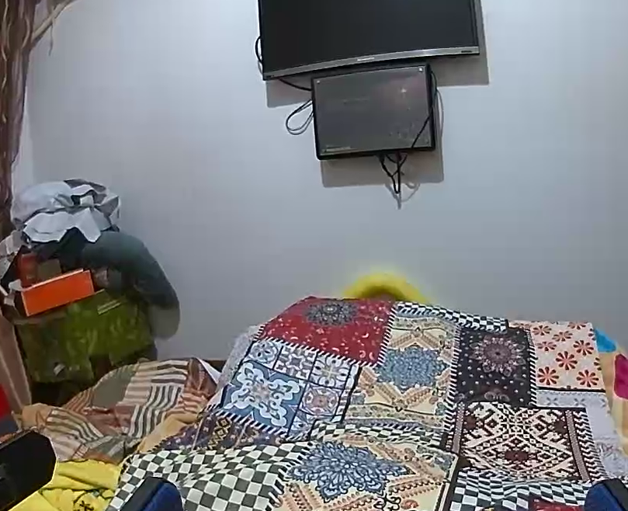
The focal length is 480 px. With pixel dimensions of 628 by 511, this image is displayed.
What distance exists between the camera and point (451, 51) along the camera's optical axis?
1.38 m

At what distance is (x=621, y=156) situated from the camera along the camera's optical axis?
51.55 inches

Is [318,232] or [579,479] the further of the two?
[318,232]

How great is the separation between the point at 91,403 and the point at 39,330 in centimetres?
62.9

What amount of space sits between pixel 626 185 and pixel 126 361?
6.408 feet

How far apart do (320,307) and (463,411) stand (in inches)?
15.18

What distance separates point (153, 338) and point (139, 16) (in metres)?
1.42

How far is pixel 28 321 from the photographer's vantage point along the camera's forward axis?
1601mm

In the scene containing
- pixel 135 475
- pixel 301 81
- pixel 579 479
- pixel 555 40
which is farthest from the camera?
pixel 301 81

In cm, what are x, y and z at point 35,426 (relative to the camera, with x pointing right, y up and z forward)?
(-70.2, -37.5, 98.4)

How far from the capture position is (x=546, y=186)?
1418mm

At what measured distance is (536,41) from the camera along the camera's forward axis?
4.394 ft

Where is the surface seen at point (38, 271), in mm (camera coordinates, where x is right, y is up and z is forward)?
(-1041, -10, 1601)

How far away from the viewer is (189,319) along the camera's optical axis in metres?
1.97

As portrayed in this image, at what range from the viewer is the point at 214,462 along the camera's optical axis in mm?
516

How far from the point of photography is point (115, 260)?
1.73 metres

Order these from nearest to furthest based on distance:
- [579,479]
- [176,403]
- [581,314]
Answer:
[579,479]
[176,403]
[581,314]

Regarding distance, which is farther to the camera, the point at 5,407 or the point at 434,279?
the point at 434,279

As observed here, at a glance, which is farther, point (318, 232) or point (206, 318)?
point (206, 318)

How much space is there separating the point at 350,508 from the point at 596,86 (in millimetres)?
1480

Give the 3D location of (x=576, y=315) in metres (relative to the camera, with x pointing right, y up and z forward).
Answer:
(0.891, -0.179, 1.457)

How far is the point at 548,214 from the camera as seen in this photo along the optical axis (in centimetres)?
143.3

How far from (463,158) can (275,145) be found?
25.73 inches
